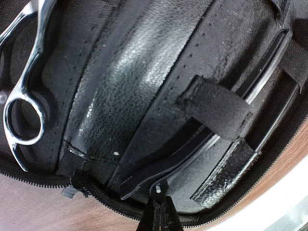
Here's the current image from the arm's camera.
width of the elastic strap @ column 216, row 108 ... 1.8 cm
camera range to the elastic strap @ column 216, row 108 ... 6.5 cm
